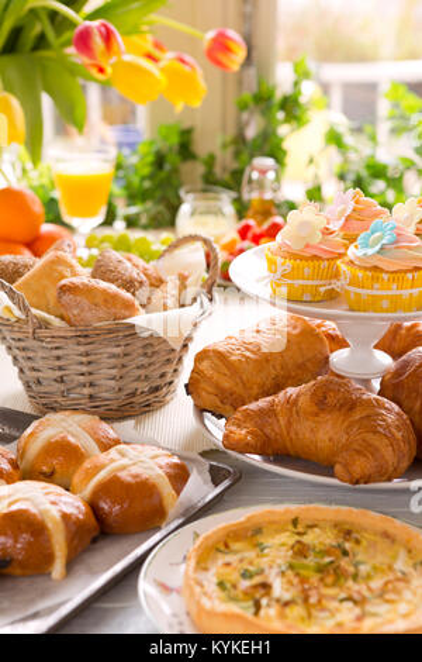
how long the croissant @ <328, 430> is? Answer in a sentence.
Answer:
Tip to tip, the croissant @ <328, 430> measures about 13.4 cm.
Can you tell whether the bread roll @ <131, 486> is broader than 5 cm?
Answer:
yes
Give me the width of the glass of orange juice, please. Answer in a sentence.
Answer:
The true width of the glass of orange juice is 6.7 cm.
